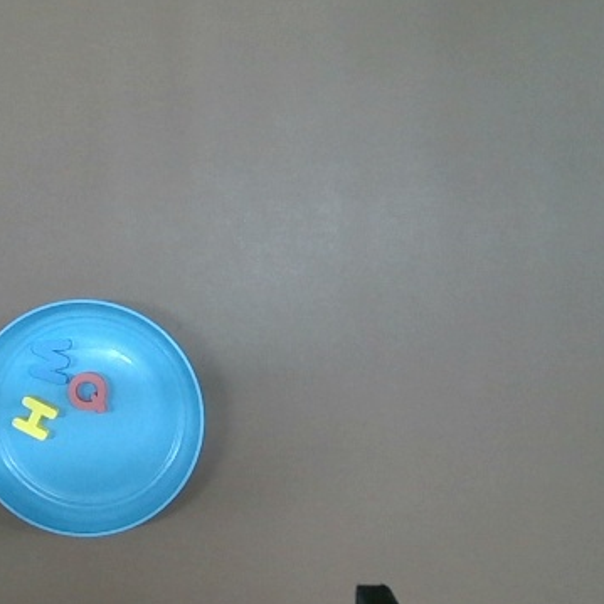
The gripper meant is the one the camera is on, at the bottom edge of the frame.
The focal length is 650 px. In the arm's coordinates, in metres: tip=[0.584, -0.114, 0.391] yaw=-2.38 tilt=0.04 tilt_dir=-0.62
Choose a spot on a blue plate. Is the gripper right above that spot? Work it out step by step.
Blue plate: pixel (83, 411)
Where the gripper would land: (195, 399)
Error right in the picture ≈ -0.095 m
Error up in the picture ≈ -0.011 m
Picture right, in the arm's axes = (cos(yaw), sin(yaw)) = (cos(-2.38), sin(-2.38)) = (-0.724, -0.690)
Picture up, in the arm's axes = (-sin(yaw), cos(yaw)) = (0.690, -0.724)
Move = error right × picture right + error up × picture up = -0.095 × (-0.724, -0.690) + (-0.011) × (0.690, -0.724) = (0.061, 0.074) m
Target = tip + move = (0.584, -0.114) + (0.061, 0.074) = (0.645, -0.040) m
Distance to move = √(0.061² + 0.074²) = 0.096 m
Lined up (within 0.02 m)? 0.096 ≥ 0.02, so no
